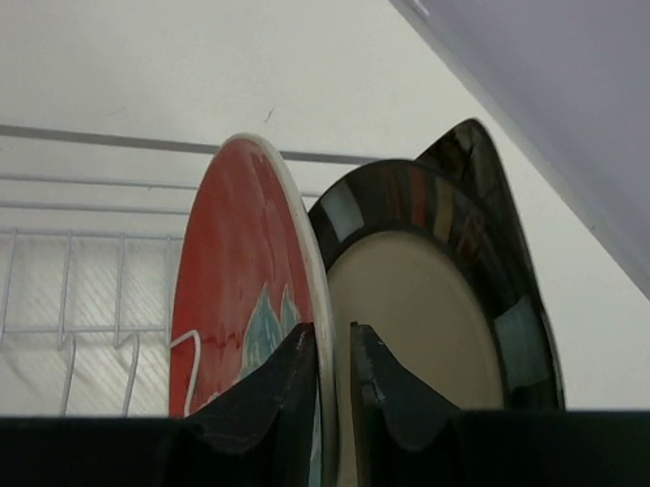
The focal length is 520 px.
<question>Tell me which way, left or right, the TCP should go for the plate @ (250, 280).</question>
<answer>left</answer>
<question>is the rack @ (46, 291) on the gripper's right side
Write 1 for yes and 0 for no.</question>
<answer>0</answer>
<question>How far forward along the gripper's pointing direction does the plate @ (250, 280) sit relative to the gripper's fingertips (inches)? Number only.</question>
<answer>1.8</answer>
<question>Is the rack still farther away than 8 inches along the line the tool tip is pointing? Write 1 for yes and 0 for no.</question>
<answer>0</answer>
